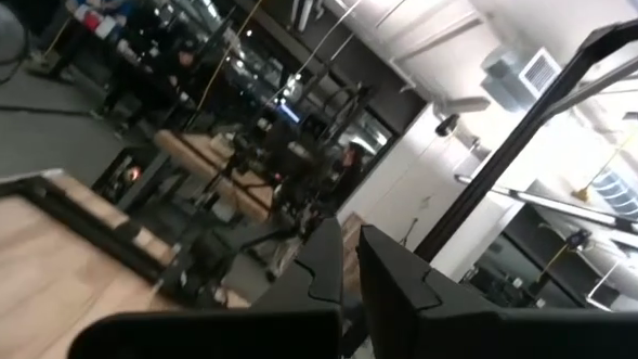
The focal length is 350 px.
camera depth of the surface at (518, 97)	273.8 centimetres
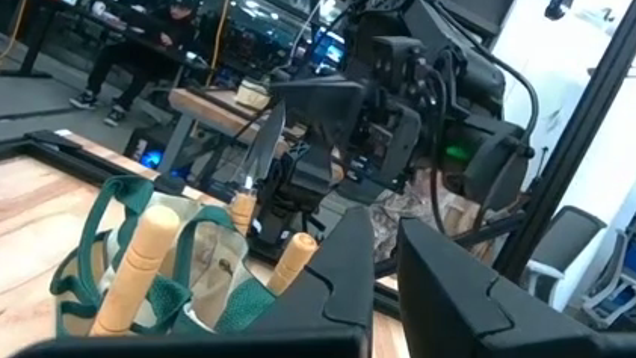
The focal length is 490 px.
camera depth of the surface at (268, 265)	77.0 centimetres
